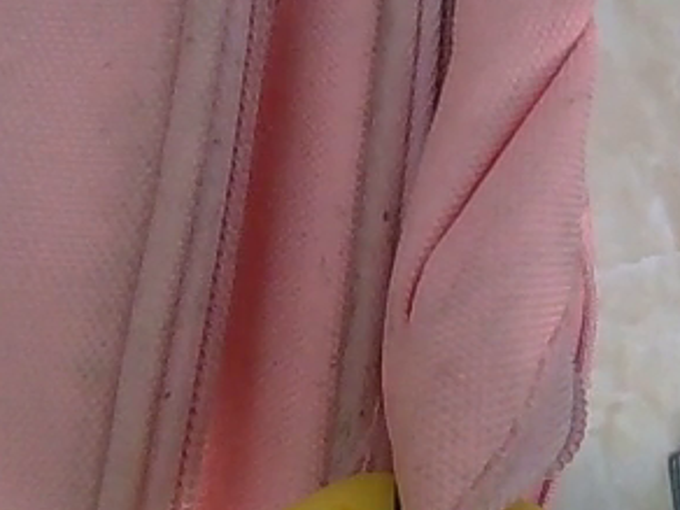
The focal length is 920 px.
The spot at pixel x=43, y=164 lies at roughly 108 millimeters from the camera.
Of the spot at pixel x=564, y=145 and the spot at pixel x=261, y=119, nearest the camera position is the spot at pixel x=564, y=145.
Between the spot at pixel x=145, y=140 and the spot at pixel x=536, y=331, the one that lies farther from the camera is the spot at pixel x=145, y=140.
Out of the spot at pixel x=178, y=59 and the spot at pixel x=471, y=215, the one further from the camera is the spot at pixel x=178, y=59.
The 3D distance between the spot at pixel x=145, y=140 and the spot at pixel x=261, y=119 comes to 14 millimeters.
